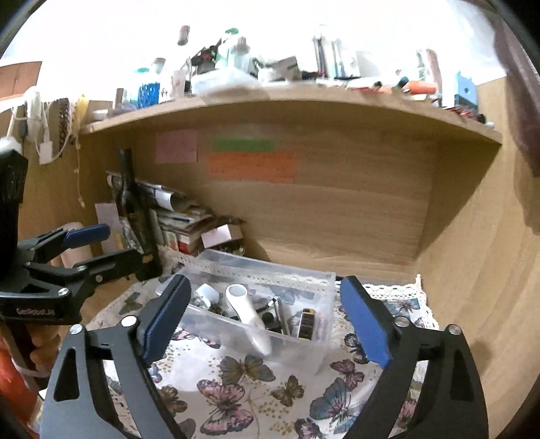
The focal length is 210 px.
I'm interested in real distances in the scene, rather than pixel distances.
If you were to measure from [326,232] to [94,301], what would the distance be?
554 mm

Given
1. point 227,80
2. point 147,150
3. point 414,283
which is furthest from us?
point 147,150

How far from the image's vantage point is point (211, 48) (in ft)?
1.021

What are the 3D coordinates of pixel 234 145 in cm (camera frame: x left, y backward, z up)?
(6.9, -44.7, 17.8)

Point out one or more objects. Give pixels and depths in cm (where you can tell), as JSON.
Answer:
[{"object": "cluttered shelf", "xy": [287, 98], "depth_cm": 19.3}, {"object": "clear plastic box", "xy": [324, 280]}, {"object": "dark metal cylinder", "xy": [282, 314], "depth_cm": 34.0}, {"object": "small dark case", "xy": [305, 323], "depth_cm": 31.7}, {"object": "butterfly-print cloth", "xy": [257, 382], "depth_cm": 22.2}, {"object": "white cap", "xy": [206, 292], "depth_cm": 34.5}]

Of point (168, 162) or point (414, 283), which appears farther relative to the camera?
point (168, 162)

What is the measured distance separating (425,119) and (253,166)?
0.357 m

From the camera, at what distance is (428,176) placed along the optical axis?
0.341 m

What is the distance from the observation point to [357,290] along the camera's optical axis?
0.089m

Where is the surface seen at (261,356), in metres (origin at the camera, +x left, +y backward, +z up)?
(0.005, -0.256, -0.190)

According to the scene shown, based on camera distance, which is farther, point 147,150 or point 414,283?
point 147,150

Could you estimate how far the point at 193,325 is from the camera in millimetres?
280

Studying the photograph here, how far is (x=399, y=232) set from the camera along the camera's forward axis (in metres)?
0.404

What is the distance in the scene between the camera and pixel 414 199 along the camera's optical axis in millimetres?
369

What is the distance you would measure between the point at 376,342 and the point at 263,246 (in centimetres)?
45.2

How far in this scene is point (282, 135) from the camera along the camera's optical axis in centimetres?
41.1

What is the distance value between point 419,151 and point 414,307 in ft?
1.058

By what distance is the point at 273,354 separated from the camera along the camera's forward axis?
0.241 m
